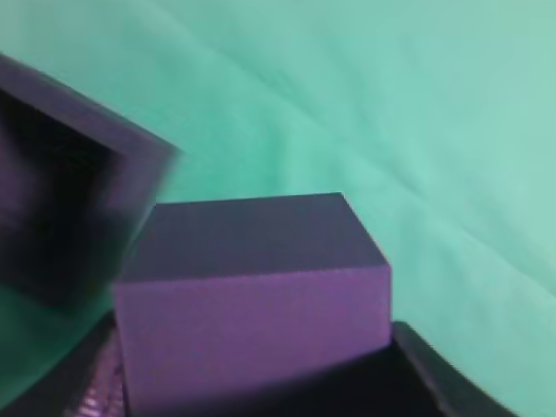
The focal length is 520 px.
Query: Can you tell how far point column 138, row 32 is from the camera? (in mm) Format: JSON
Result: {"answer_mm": 284}
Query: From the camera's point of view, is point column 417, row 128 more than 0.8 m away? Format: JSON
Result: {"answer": false}
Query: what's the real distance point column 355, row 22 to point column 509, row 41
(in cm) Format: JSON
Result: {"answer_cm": 8.8}
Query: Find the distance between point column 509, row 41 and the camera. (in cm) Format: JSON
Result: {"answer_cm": 30.1}
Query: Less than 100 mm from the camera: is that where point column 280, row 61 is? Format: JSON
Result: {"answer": false}
